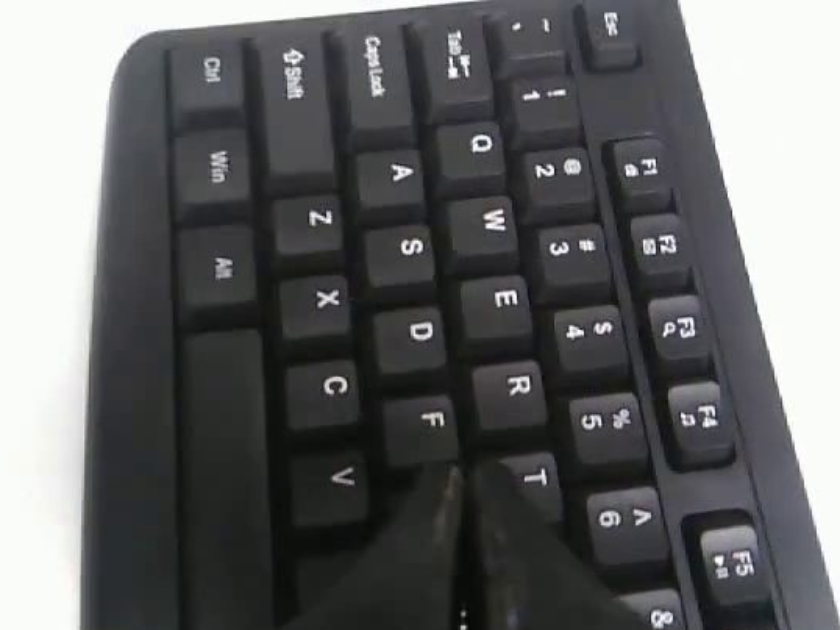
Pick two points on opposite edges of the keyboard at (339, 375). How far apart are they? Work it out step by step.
Physical size ≈ 14.4 cm
Edges: (91, 375), (773, 375)
Apparent size = 773 − 91 = 682 px
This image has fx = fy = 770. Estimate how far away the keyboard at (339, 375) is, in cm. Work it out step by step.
Depth = focal length × physical size / apparent size = 770 × 14.4 / 682 = 16.3 cm
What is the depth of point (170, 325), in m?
0.164
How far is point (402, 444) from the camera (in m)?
0.155
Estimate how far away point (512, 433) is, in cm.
15.7
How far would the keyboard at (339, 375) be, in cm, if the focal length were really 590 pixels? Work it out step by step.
Depth = focal length × physical size / apparent size = 590 × 14.4 / 682 = 12.5 cm
